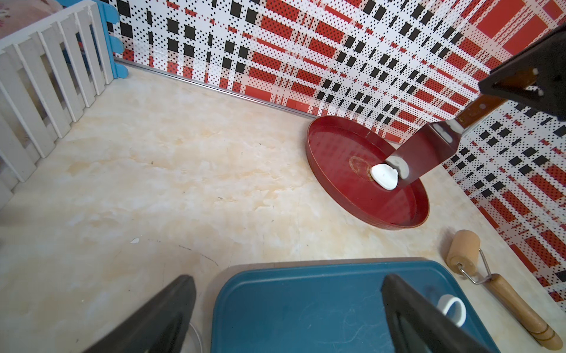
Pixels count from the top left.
how far to strafe and how far to raise or lower to aim at the blue tray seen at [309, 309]
A: 0.026 m to the left, 0.134 m up
B: 0.026 m to the right, 0.134 m down
C: 0.026 m to the right, 0.134 m up
D: 0.026 m to the left, 0.134 m down
B
Moving forward 0.4 m along where it's aimed, does the hand stay short of the wooden roller seen at [464, 248]?
A: Yes
B: No
B
Gripper needs to go left or right to reach the wooden roller seen at [464, 248]?
A: left
B: right
B
